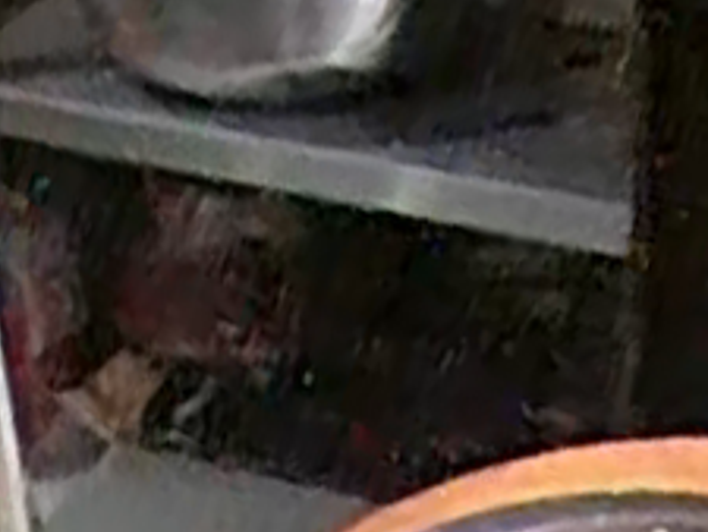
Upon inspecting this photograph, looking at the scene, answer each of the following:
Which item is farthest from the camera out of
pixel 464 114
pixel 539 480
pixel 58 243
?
pixel 58 243

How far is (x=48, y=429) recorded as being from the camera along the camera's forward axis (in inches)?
73.24

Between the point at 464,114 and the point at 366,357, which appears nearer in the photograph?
the point at 464,114

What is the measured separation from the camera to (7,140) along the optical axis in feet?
5.382

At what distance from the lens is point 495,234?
154.1 cm

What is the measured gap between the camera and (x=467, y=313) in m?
1.655

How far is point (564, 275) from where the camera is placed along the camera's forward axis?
156.7 cm

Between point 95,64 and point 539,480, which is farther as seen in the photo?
point 95,64

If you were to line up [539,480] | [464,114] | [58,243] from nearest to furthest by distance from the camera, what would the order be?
[539,480], [464,114], [58,243]

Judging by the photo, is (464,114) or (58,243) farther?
(58,243)

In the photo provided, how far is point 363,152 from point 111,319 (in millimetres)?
346

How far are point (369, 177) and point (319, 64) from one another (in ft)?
0.288

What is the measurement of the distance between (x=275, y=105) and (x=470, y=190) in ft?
0.486

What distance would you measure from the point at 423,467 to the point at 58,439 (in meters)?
0.312

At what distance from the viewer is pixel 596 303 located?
1.570 meters

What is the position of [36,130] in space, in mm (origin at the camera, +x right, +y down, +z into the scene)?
(-240, -102, 1630)

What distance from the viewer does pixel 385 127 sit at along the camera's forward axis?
59.27 inches

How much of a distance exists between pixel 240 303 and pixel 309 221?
0.442 ft

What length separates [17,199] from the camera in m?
1.691

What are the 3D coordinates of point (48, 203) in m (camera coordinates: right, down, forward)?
(-0.238, -0.049, 1.686)

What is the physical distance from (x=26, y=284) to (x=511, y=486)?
3.158ft

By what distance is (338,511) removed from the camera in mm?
851

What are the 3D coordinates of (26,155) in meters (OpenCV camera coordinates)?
(-0.251, -0.084, 1.658)
